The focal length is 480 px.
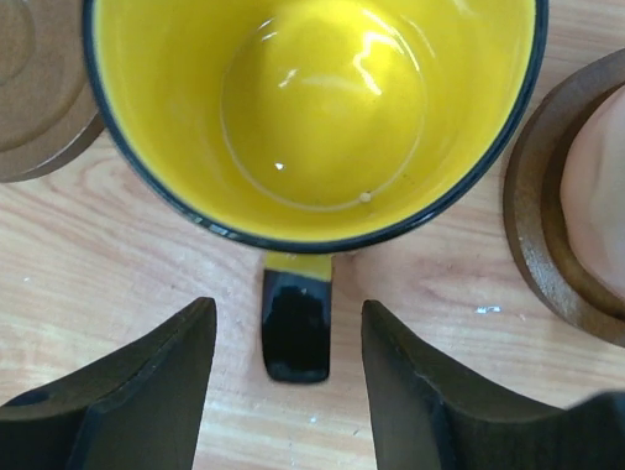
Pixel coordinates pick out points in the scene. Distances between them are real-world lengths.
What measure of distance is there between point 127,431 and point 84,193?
0.445 feet

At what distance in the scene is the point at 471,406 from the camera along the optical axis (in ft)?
0.23

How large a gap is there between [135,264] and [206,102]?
0.07 metres

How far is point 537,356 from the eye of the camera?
18.3 centimetres

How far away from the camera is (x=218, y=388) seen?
0.19 m

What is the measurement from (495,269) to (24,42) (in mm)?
199

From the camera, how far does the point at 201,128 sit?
0.16m

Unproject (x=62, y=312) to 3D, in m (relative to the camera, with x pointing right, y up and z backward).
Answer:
(-0.101, -0.031, -0.192)

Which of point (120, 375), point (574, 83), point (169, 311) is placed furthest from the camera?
point (169, 311)

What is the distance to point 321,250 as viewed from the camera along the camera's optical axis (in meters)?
0.10

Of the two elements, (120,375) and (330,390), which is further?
(330,390)

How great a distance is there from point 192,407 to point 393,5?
0.14 metres

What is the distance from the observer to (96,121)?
0.18 m

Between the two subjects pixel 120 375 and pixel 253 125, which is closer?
pixel 120 375

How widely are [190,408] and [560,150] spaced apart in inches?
5.81

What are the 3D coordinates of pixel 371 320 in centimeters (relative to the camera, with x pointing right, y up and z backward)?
(1.6, -2.3, -12.8)

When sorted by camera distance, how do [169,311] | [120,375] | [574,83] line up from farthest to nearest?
[169,311] → [574,83] → [120,375]

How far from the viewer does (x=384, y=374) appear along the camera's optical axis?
4.20 inches

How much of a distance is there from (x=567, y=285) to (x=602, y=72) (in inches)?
2.96

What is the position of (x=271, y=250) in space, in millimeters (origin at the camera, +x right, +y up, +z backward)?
(-8, -3, -96)

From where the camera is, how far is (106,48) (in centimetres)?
9.7

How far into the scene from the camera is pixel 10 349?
19.3cm

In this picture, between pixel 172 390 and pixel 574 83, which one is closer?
pixel 172 390
